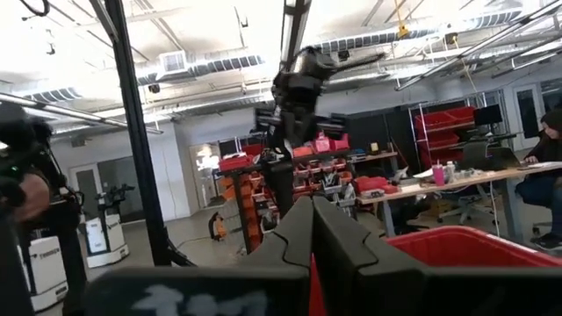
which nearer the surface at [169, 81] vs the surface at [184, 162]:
the surface at [169, 81]
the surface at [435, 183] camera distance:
7.7 feet
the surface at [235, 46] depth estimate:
12.3 feet
